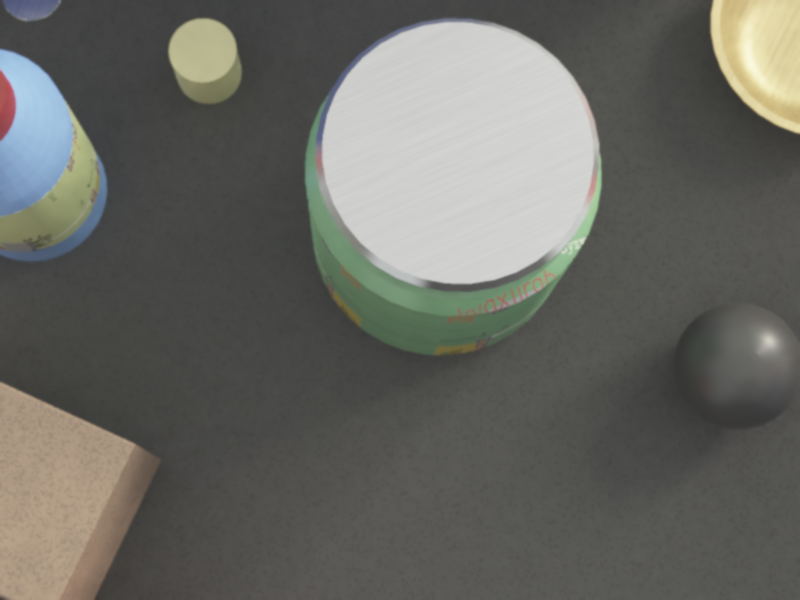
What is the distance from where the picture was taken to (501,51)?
416 millimetres

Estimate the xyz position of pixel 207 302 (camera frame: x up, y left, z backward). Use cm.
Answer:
(-0.1, 6.8, -50.2)

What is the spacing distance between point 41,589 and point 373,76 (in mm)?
180

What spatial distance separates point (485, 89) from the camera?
0.413 meters

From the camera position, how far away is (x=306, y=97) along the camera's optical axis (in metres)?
0.518

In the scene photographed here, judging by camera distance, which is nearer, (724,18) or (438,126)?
(438,126)

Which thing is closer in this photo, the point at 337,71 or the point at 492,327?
the point at 492,327

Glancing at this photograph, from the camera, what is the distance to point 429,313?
421mm

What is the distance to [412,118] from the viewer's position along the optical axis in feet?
1.348

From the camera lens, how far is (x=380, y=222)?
1.328 feet

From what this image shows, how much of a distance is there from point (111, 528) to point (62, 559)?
0.032m

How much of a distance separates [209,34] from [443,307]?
146 millimetres

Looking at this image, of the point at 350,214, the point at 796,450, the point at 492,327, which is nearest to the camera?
the point at 350,214

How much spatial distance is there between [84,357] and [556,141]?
0.621 feet

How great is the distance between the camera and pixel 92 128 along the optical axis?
0.513 metres

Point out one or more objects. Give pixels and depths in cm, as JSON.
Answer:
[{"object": "cylinder", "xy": [205, 61], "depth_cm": 49.5}]

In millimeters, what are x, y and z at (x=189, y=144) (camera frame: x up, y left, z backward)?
(56, 76, -513)

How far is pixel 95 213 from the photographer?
1.636 feet
